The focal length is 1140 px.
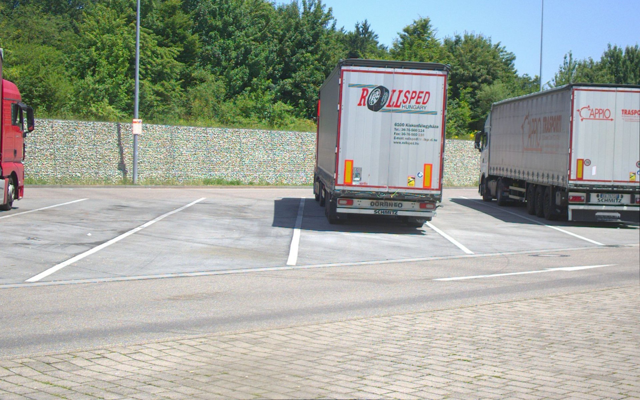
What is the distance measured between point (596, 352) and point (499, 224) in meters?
22.8

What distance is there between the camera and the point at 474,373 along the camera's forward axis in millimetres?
8229

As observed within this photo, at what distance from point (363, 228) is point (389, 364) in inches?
746

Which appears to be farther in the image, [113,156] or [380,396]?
[113,156]

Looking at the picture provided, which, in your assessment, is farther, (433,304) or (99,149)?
(99,149)

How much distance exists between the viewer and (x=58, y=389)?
282 inches

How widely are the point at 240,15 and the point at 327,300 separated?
45110 millimetres

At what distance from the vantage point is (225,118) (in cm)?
5582

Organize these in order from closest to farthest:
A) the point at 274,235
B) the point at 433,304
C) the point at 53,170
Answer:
the point at 433,304
the point at 274,235
the point at 53,170

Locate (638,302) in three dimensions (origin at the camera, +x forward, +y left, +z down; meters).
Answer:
(12.78, -3.58, 1.18)

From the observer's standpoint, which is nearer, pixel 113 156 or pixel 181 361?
pixel 181 361

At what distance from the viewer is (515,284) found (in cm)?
1590

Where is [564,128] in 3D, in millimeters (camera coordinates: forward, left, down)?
(34048, -7340, -1985)

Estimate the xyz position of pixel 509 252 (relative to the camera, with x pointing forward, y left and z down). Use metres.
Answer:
(23.26, -3.90, 1.14)

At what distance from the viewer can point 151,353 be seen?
8.55m

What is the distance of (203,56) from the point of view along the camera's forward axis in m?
56.2

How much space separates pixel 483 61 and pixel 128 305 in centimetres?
6042

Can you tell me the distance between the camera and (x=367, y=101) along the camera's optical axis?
26524 mm

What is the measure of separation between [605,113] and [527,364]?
24486 millimetres

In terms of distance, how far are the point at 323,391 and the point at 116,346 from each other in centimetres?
301

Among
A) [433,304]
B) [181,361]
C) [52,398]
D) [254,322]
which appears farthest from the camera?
[433,304]

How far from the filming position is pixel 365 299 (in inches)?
539

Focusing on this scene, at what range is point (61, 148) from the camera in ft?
151
